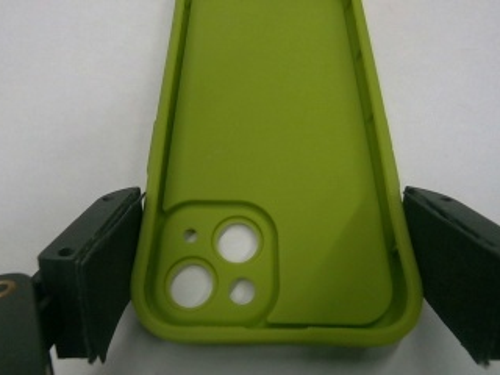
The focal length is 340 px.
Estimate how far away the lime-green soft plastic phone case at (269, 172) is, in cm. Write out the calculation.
Actual size ≈ 6.8 cm
Edges: (149, 172), (396, 172)
Apparent size = 396 − 149 = 247 px
Distance from the camera = focal length × actual size / apparent size = 340 × 6.8 / 247 = 9.4 cm
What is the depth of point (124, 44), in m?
0.146
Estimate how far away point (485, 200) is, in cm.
11.4
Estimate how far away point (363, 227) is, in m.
0.090
